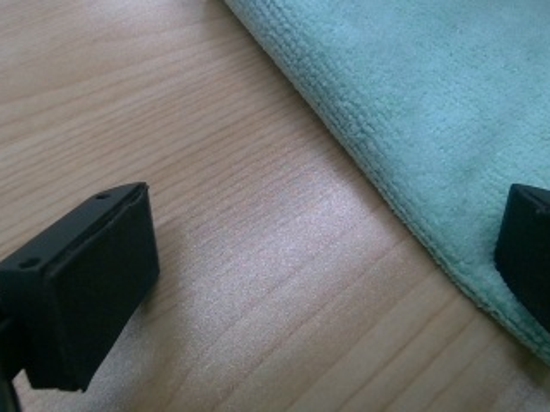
Query: The point at x=195, y=232: less than 7 centimeters from camera?
Result: No.
Query: Which is nearer to the camera, would you say: the point at x=499, y=347 or the point at x=90, y=150?
Result: The point at x=499, y=347.
Query: Of the point at x=458, y=327 and the point at x=262, y=96, which one is farther from the camera?
Result: The point at x=262, y=96.
Query: Determine whether the point at x=456, y=86 is positioned at a distance of less than 20 centimeters from the camera.
Result: Yes.
